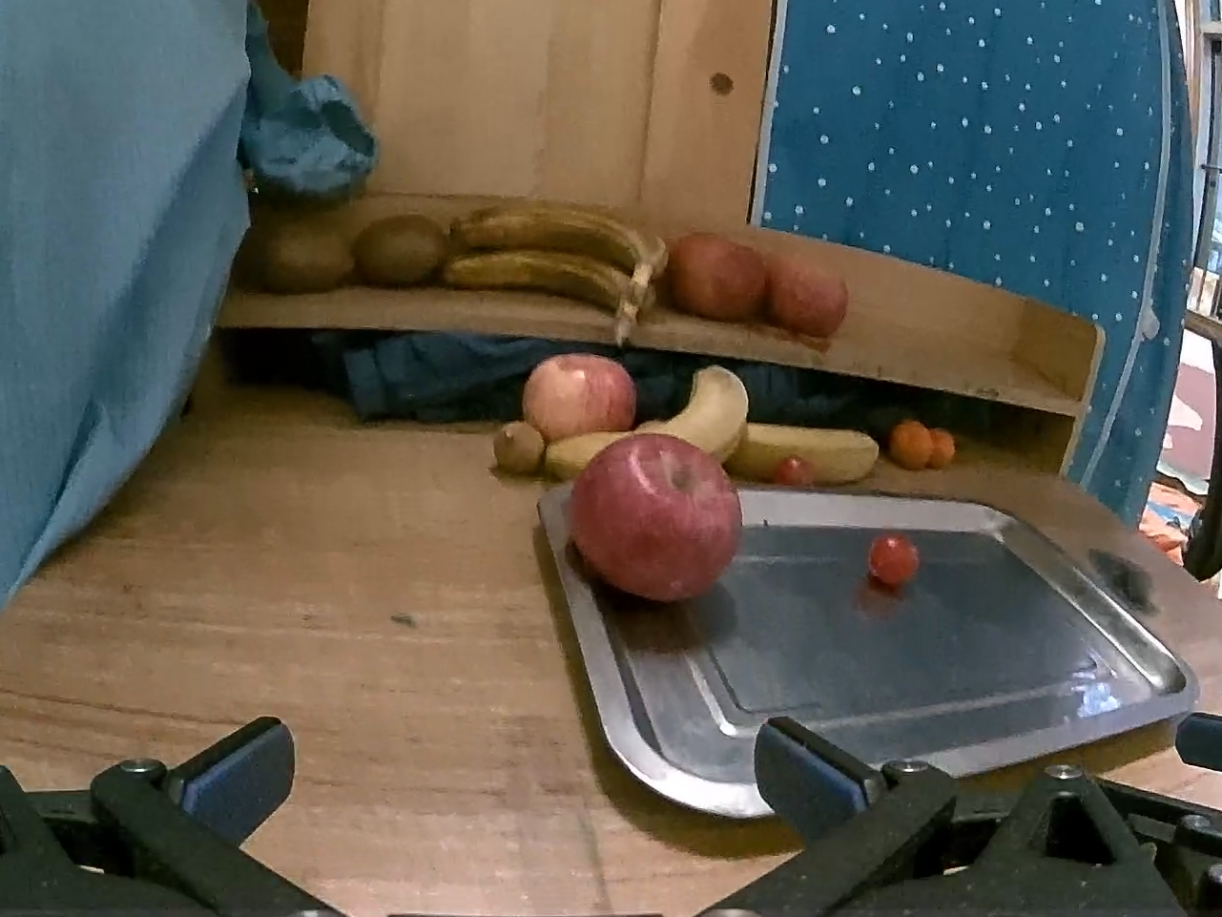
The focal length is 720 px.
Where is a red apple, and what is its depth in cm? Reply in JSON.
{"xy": [656, 520], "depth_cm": 24.6}
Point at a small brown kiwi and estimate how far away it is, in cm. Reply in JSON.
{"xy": [397, 249], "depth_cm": 43.4}
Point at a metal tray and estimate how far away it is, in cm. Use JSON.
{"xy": [1001, 658], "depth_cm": 25.6}
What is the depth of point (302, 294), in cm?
42.5
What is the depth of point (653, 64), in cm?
42.9
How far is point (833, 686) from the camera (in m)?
0.237
